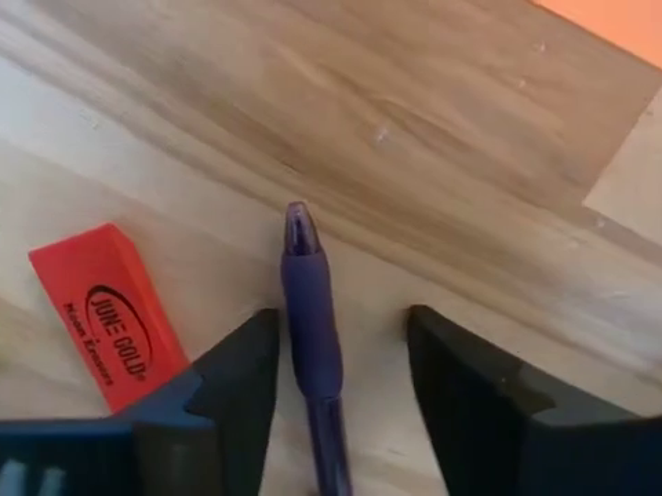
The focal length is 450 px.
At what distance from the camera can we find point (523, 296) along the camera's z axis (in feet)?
0.341

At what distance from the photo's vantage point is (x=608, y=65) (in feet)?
0.300

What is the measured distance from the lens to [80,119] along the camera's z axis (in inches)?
3.28

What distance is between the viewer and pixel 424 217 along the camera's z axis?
96 millimetres

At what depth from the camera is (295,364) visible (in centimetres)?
9.7

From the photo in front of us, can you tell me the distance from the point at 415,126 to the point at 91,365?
0.085 metres

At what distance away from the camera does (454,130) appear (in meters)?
0.092

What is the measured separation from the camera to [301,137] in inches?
3.50

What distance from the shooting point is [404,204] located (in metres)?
0.095

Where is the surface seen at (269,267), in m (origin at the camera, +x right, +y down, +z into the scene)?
(-0.013, 0.004, 0.096)

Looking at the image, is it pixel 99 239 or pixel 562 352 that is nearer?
pixel 99 239

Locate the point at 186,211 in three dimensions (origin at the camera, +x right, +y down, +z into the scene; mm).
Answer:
(-30, -8, 91)

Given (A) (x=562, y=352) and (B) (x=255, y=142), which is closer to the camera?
(B) (x=255, y=142)

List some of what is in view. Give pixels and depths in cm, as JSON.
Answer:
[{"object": "red eraser", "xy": [111, 316], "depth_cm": 9.0}, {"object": "purple pen", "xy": [313, 346], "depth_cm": 9.4}]

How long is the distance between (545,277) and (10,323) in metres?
0.119

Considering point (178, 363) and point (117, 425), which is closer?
point (117, 425)

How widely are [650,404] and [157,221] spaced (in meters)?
0.127

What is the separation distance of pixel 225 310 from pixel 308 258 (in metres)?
0.023
